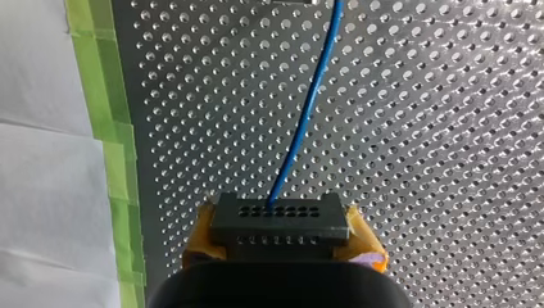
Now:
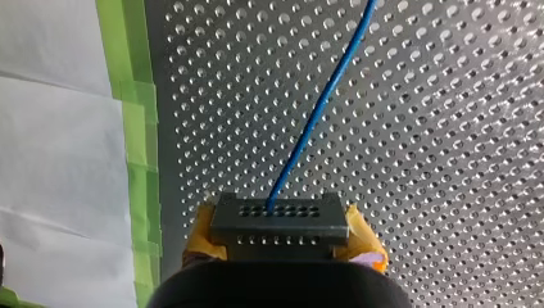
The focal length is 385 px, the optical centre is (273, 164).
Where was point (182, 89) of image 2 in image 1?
[158, 127]
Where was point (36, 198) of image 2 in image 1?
[24, 234]
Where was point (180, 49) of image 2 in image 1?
[153, 92]
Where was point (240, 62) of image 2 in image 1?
[208, 102]
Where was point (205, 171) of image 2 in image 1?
[183, 202]
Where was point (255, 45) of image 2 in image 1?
[222, 87]
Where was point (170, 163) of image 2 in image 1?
[149, 197]
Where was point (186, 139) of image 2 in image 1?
[164, 172]
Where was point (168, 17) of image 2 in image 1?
[141, 65]
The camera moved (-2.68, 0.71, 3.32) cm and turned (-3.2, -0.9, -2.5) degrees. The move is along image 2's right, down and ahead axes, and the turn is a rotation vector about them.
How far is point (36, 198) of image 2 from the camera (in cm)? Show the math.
Same point in image 1: (24, 234)
Lens distortion: small
With the camera's turn undone = (24, 234) rotated by (3.2, 0.9, 2.5) degrees = (32, 201)
Disparity in x = 32 − 36 = -4 px, too small to triangulate
Depth ≈ 56.1 cm
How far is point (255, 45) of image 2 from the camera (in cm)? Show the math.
Same point in image 1: (222, 87)
Lens distortion: small
With the camera's turn undone = (222, 87) rotated by (3.2, 0.9, 2.5) degrees = (231, 62)
Disparity in x = 231 − 255 = -24 px
Pixels from centre = 231 − 273 = -42 px
Depth = (focal length × move right − pixels from centre × move ahead) ÷ disparity = (385 × (-2.68) − (-42) × 3.32) ÷ (-24) = (-1031.8 − (-139.44)) ÷ (-24) = -892.36 ÷ (-24) = 37.2 cm
